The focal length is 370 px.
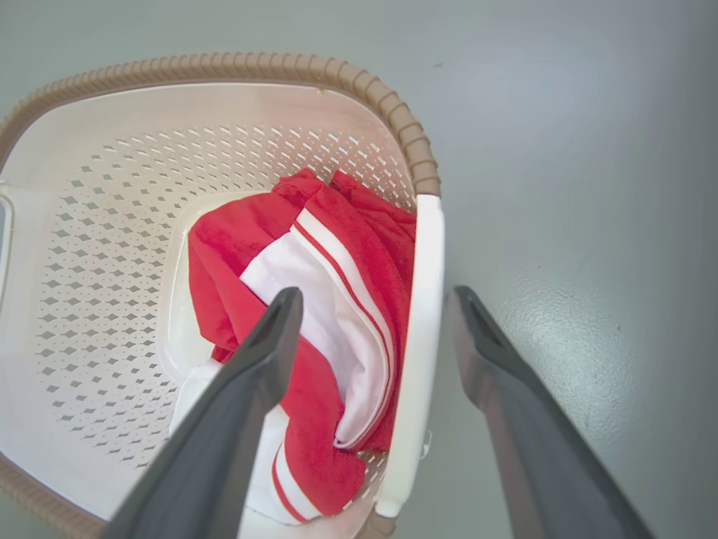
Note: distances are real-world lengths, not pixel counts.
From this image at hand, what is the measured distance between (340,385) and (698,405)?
8.26 inches

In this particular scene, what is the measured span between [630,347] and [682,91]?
16.1cm

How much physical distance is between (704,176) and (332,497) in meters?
0.28

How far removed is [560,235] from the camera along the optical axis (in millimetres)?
237

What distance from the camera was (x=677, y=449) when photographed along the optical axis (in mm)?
209

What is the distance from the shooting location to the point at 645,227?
221 mm

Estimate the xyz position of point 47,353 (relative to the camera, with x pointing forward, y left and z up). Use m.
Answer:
(0.240, 0.209, -0.057)

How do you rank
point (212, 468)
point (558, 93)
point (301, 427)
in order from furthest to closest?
point (558, 93), point (301, 427), point (212, 468)

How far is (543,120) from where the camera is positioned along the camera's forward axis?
0.795 ft

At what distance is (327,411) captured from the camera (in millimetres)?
184

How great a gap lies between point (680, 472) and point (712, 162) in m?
0.19

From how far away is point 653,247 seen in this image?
0.22 metres

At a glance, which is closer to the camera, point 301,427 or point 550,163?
point 301,427

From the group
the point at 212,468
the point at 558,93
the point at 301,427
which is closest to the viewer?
the point at 212,468

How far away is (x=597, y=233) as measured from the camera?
0.23 metres

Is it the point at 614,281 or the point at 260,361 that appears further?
the point at 614,281

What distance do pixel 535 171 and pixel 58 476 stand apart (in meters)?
0.34

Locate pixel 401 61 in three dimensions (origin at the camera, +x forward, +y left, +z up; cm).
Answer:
(27.3, -3.2, 15.7)

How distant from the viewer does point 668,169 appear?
21.7cm

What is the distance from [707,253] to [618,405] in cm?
10.5

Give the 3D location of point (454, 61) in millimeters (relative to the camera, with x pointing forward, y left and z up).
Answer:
(260, -69, 149)

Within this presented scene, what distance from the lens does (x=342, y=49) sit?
0.954 ft

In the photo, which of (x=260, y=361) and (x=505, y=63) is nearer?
(x=260, y=361)
